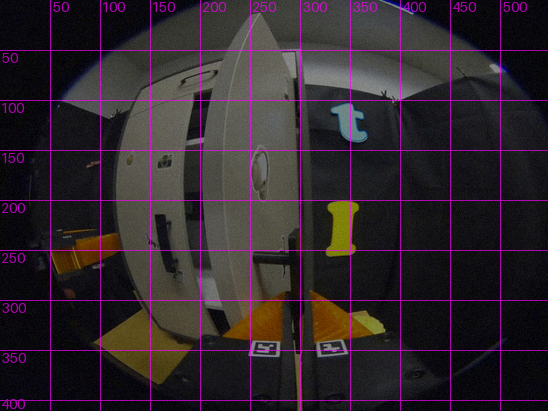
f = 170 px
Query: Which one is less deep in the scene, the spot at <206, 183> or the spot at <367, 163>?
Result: The spot at <206, 183>.
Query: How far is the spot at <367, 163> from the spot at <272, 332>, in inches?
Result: 28.9 inches.
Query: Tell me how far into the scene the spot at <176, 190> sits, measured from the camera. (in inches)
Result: 10.1 inches.
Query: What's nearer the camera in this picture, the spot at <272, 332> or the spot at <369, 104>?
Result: The spot at <272, 332>.
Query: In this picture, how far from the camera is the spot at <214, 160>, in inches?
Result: 3.6 inches.
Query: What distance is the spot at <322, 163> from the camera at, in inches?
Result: 24.9 inches.
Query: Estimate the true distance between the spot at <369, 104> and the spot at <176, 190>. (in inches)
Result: 35.2 inches.
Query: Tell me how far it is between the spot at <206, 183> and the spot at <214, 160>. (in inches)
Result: 0.6 inches.
